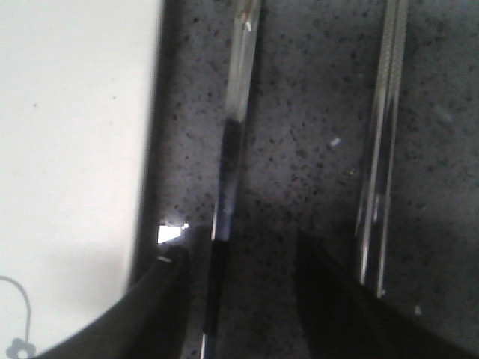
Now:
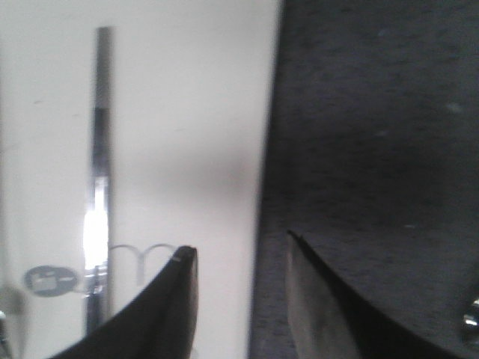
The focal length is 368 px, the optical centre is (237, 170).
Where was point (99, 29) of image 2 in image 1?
out of view
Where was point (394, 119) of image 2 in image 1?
[353, 125]
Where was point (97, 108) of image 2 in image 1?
out of view
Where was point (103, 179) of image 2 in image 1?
out of view
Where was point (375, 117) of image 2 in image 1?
[325, 120]
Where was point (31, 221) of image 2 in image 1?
out of view
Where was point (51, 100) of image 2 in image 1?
out of view
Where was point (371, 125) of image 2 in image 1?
[319, 130]
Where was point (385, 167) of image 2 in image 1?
[335, 196]
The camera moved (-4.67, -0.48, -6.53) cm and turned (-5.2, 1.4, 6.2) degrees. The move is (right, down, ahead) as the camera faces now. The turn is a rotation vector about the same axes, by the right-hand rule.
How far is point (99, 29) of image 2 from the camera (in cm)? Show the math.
In image 1: out of view, so can't triangulate
Depth by eye ~ 18.8 cm
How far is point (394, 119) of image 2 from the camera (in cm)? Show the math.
In image 1: (353, 125)
Lens distortion: small
Without the rotation = (353, 125) rotated by (5.2, -1.4, -6.2) degrees = (338, 79)
Parallax in x = 338 - 394 = -56 px
Pixels from centre = 338 - 237 = 101 px
Depth = (focal length * move right - pixels from centre * move ahead) / parallax = (368 * (-4.67) - 101 * (-6.53)) / (-56) = (-1718.56 - (-659.53)) / (-56) = -1059.03 / (-56) = 18.9 cm
